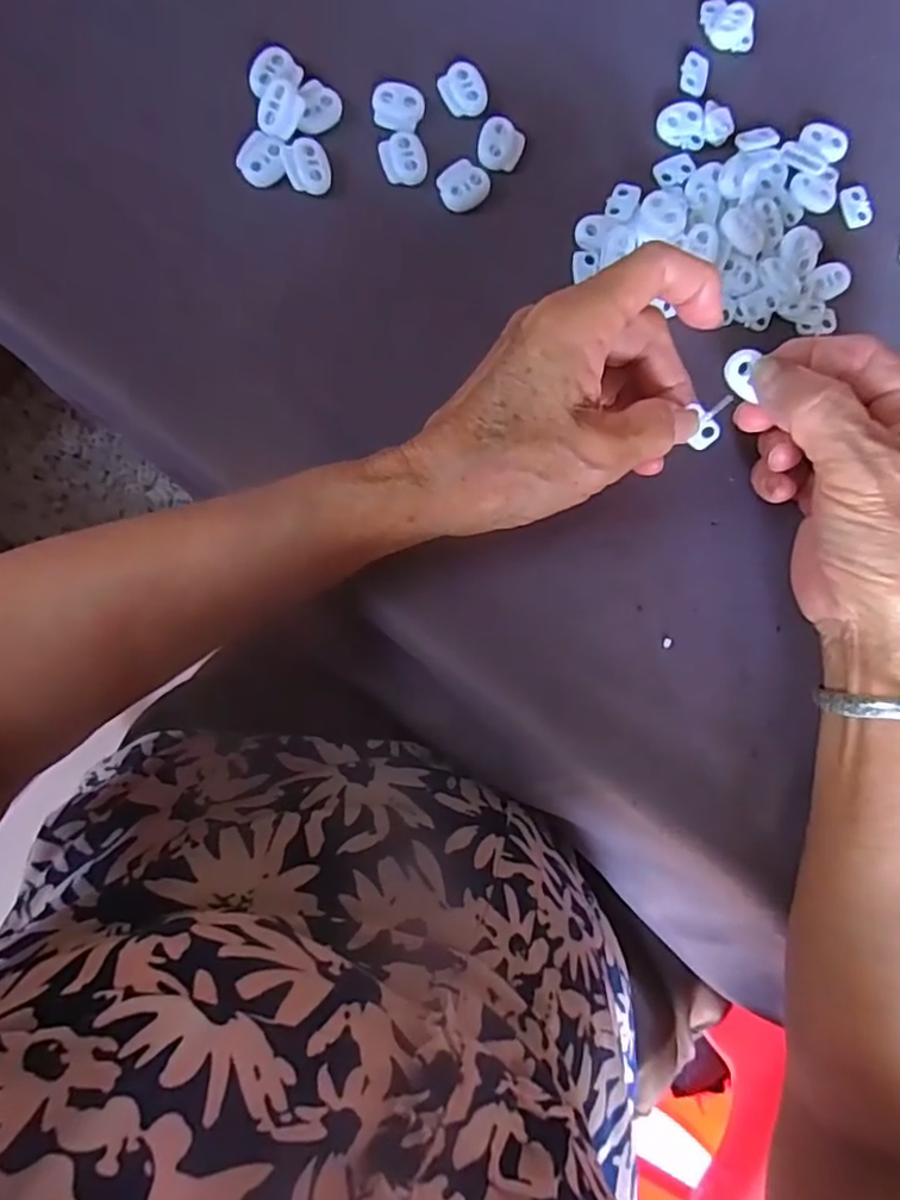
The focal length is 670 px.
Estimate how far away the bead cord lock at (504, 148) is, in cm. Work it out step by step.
Opposite edges: (500, 116), (500, 172)
True span ≈ 2.5 cm
Span in pixels = 172 - 116 = 56 px
Distance = focal length × true span / span in pixels = 670 × 2.5 / 56 = 29.9 cm
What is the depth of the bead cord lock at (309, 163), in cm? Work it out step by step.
Opposite edges: (306, 137), (306, 194)
True span ≈ 2.5 cm
Span in pixels = 194 - 137 = 57 px
Distance = focal length × true span / span in pixels = 670 × 2.5 / 57 = 29.4 cm
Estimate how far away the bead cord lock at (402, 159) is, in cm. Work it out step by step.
Opposite edges: (402, 132), (402, 186)
True span ≈ 2.4 cm
Span in pixels = 186 - 132 = 54 px
Distance = focal length × true span / span in pixels = 670 × 2.4 / 54 = 29.8 cm
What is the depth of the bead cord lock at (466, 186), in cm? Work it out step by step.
Opposite edges: (442, 204), (485, 171)
True span ≈ 2.4 cm
Span in pixels = √((485 - 442)² + (204 - 171)²) = 54 px
Distance = focal length × true span / span in pixels = 670 × 2.4 / 54 = 29.8 cm
